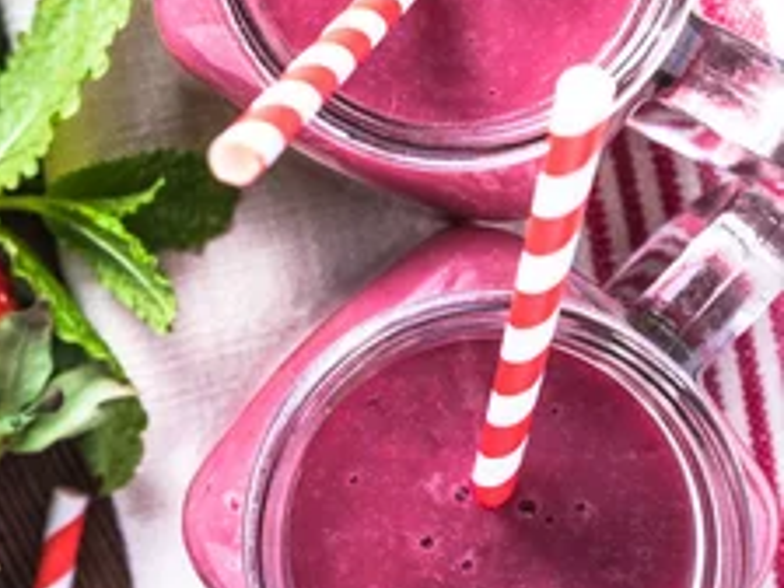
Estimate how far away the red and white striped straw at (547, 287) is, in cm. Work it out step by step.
Edges: (592, 66), (492, 509)
Actual span: about 6.1 cm
Apparent span = sqrt((592 - 492)^2 + (509 - 66)^2) = 454 px
Focal length: about 4310 px
Distance from the camera = focal length * actual span / apparent span = 4310 * 6.1 / 454 = 57.9 cm
